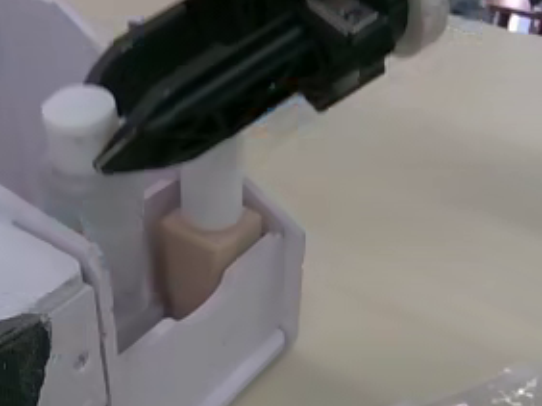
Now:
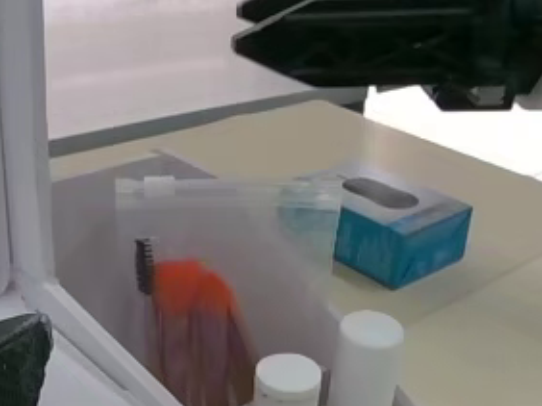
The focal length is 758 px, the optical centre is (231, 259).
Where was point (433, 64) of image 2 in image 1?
moved
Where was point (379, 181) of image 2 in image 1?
hidden
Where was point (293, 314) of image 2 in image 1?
hidden
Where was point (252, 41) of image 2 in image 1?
moved
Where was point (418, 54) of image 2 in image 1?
moved
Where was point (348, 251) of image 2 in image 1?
hidden
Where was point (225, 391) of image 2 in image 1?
hidden
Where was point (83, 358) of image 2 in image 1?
out of view
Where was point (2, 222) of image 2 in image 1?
out of view
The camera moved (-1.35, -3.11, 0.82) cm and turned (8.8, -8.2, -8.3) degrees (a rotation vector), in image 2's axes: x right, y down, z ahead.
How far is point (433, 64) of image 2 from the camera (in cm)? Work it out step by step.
Same point in image 1: it moved, so can't triangulate
Depth by eye ≈ 27.1 cm
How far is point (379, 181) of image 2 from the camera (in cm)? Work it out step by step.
Same point in image 1: hidden, so can't triangulate
Depth by eye ≈ 58.7 cm
